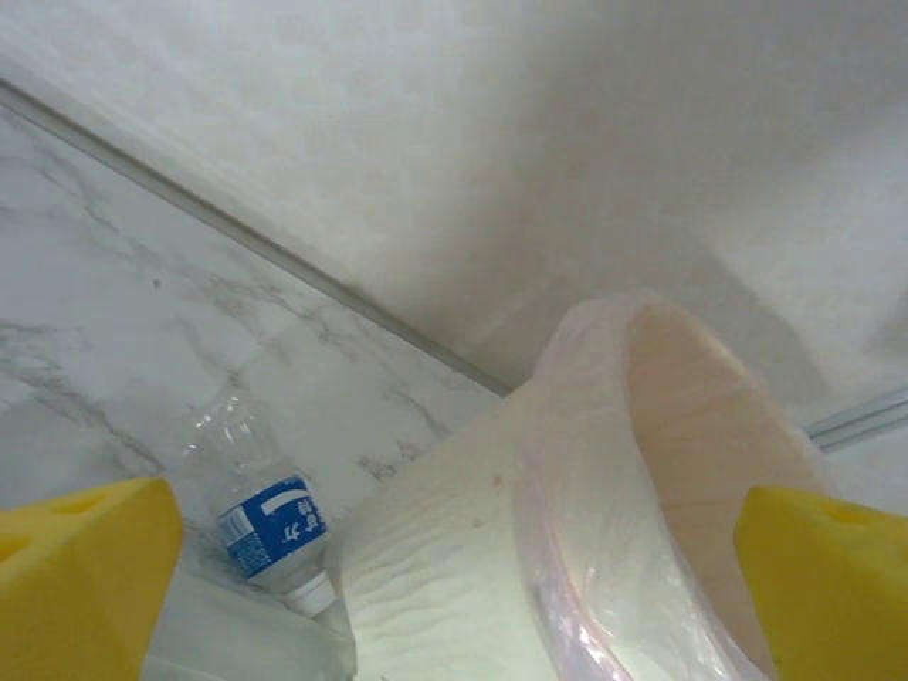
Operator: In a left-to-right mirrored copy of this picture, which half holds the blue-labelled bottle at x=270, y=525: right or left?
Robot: right
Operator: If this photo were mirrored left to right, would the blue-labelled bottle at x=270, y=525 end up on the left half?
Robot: no
